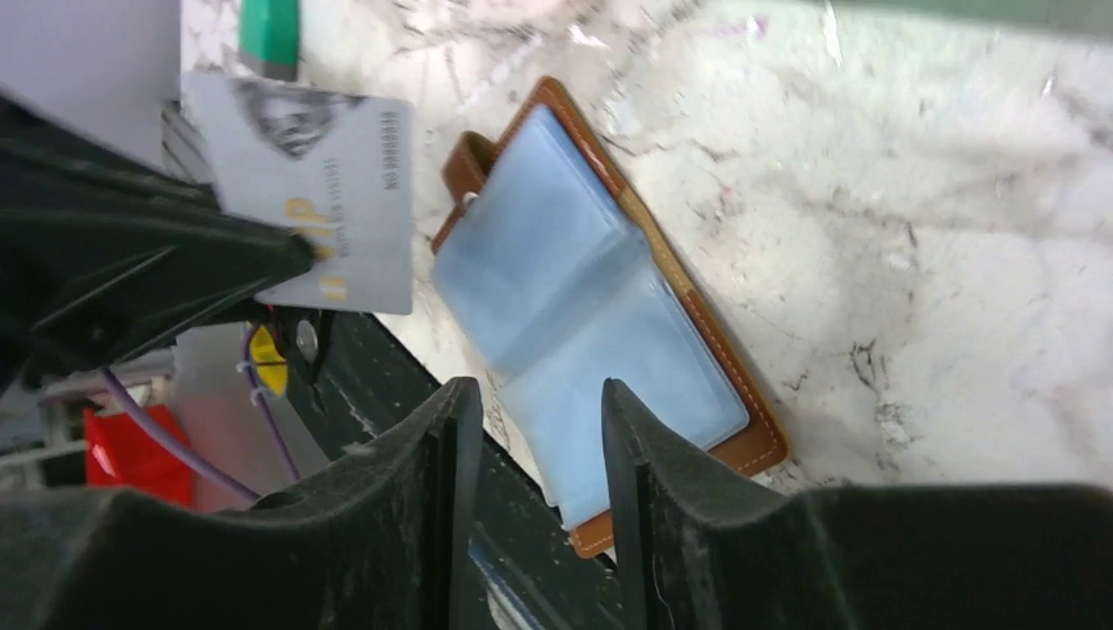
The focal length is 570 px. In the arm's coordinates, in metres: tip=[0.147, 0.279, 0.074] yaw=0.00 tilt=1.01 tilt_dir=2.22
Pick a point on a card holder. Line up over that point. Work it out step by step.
Card holder: at (751, 449)
Going straight down, the gripper lands at: (655, 360)
Error right in the image ~ 0.033 m
Error up in the image ~ -0.023 m
Image right, in the arm's axes = (cos(yaw), sin(yaw)) = (cos(0.00), sin(0.00)) = (1.000, 0.000)
Image up, in the arm's axes = (-sin(yaw), cos(yaw)) = (0.000, 1.000)
Move = error right * image right + error up * image up = 0.033 * (1.000, 0.000) + (-0.023) * (0.000, 1.000) = (0.033, -0.023) m
New position = tip + move = (0.147, 0.279) + (0.033, -0.023) = (0.180, 0.256) m
Distance to move = sqrt(0.033**2 + (-0.023)**2) = 0.040 m
Lined up to begin with (within 0.02 m)? 0.040 >= 0.02, so no
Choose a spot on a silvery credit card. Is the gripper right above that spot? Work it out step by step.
Silvery credit card: at (307, 147)
Going straight down, the gripper lands at: (655, 360)
Error right in the image ~ -0.051 m
Error up in the image ~ 0.064 m
Image right, in the arm's axes = (cos(yaw), sin(yaw)) = (cos(0.00), sin(0.00)) = (1.000, 0.000)
Image up, in the arm's axes = (-sin(yaw), cos(yaw)) = (0.000, 1.000)
Move = error right * image right + error up * image up = -0.051 * (1.000, 0.000) + 0.064 * (0.000, 1.000) = (-0.051, 0.064) m
New position = tip + move = (0.147, 0.279) + (-0.051, 0.064) = (0.096, 0.343) m
Distance to move = sqrt((-0.051)**2 + 0.064**2) = 0.082 m
Lined up (within 0.02 m)? 0.082 >= 0.02, so no
